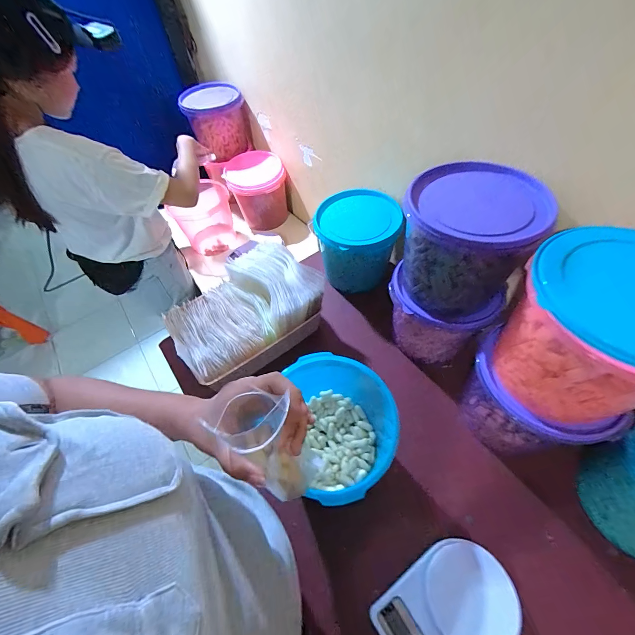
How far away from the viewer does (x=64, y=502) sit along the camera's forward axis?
173 millimetres

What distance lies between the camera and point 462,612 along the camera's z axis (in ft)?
1.437

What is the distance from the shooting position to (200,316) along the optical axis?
70.2 centimetres

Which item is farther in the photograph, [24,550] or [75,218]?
[75,218]

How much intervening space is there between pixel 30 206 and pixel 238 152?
2.177 feet

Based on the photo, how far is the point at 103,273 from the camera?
87.6cm

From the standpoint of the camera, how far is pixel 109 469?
0.658ft

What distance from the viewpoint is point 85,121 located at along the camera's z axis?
3.029 feet

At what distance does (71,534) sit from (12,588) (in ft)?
0.087

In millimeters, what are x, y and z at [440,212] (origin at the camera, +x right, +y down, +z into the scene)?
(184, -157, 458)

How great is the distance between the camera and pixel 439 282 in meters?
0.503

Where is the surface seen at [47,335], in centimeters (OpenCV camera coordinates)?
(-157.4, 10.4, 178.2)

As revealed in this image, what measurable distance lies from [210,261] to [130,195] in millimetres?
446

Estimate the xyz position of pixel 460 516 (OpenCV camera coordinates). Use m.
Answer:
(0.245, 0.343, 0.527)

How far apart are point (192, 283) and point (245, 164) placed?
0.495m

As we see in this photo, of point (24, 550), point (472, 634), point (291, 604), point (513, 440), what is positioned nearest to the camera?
point (24, 550)

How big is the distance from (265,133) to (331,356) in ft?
3.080

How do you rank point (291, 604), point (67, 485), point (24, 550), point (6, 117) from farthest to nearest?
point (6, 117), point (291, 604), point (67, 485), point (24, 550)

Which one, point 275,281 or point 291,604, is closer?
point 291,604

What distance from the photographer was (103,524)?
0.178 metres

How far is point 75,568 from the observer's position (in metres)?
0.160

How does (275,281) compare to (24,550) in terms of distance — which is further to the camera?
(275,281)

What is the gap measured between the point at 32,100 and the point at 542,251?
39.94 inches
